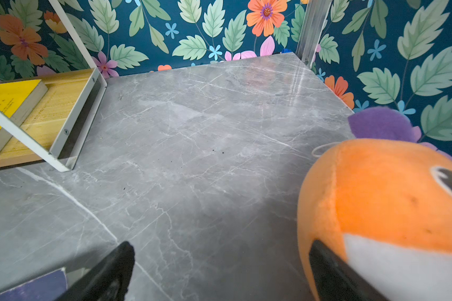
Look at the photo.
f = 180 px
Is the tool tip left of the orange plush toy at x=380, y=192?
Yes.

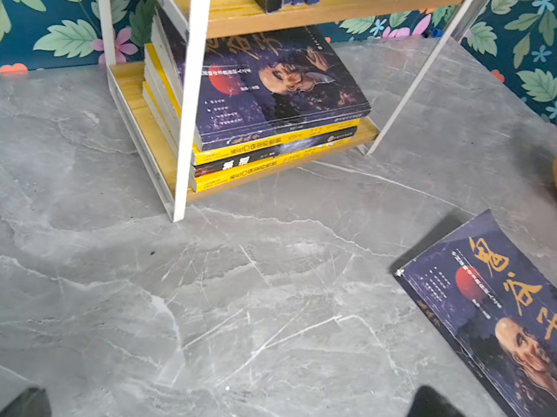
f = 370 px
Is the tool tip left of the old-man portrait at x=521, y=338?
Yes.

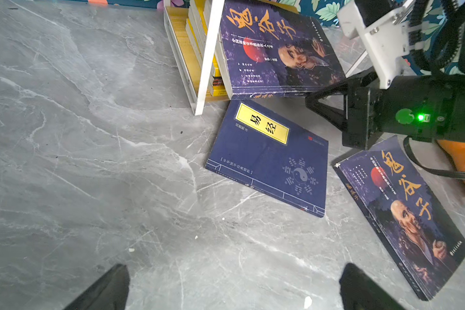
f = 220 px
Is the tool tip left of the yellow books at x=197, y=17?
No.

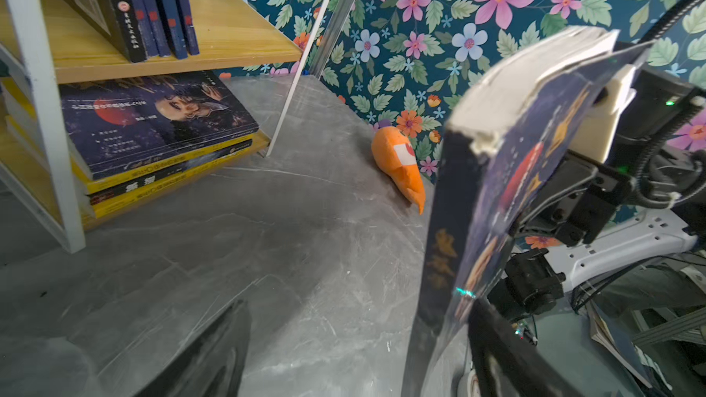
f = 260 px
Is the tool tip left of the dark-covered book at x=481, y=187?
Yes.

